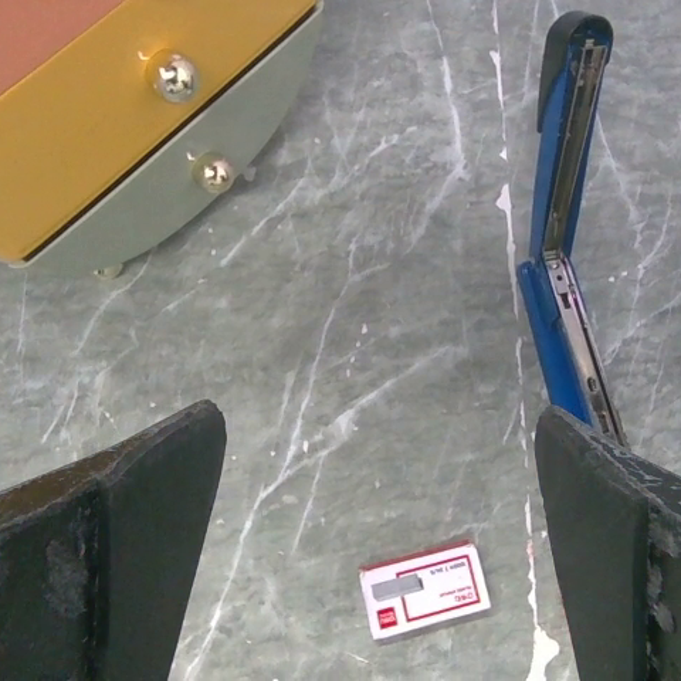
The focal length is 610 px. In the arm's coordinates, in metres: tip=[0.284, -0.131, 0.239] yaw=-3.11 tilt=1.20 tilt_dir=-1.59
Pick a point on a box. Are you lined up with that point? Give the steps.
Box: pixel (426, 590)
Spot straight below the gripper: (350, 489)
Error right in the image ≈ 0.043 m
Error up in the image ≈ -0.056 m
Image right, in the arm's axes = (cos(yaw), sin(yaw)) = (cos(-3.11), sin(-3.11)) = (-1.000, -0.032)
Image up, in the arm's axes = (-sin(yaw), cos(yaw)) = (0.032, -1.000)
Move = error right × image right + error up × image up = 0.043 × (-1.000, -0.032) + (-0.056) × (0.032, -1.000) = (-0.045, 0.055) m
Goal = tip + move = (0.284, -0.131) + (-0.045, 0.055) = (0.239, -0.076) m
Distance to move = √((-0.045)² + 0.055²) = 0.071 m
Lined up (within 0.02 m)? 0.071 ≥ 0.02, so no
